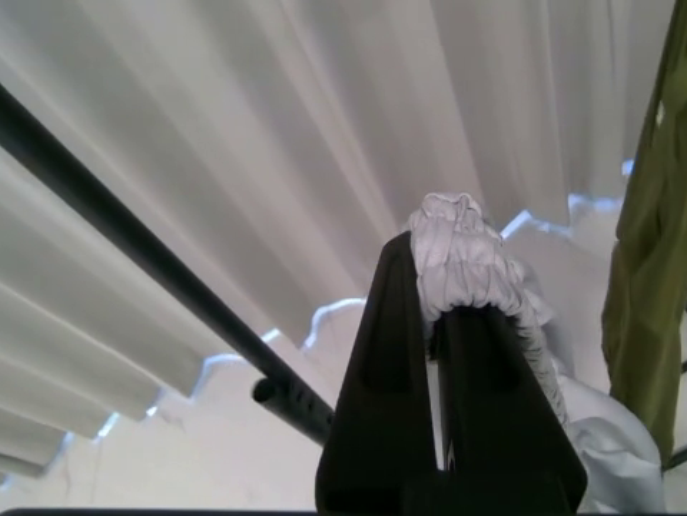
### does the spot at x=327, y=178 sit further than 500 mm away from the lens
Yes.

### I'd like to know the distance between the spot at x=327, y=178 and the spot at x=83, y=128. [millimeters] Leave out the unit.
482

### I want to know how far the spot at x=83, y=128 is from the camera. [millimeters] Leave out the unit.
864

### How far off is the spot at x=528, y=159 from whoever took this picture? [millimeters] Leave out the unit.
1159

### I want to know how far the spot at x=524, y=235 is from the camera. [millimeters] Leave out the unit.
1302

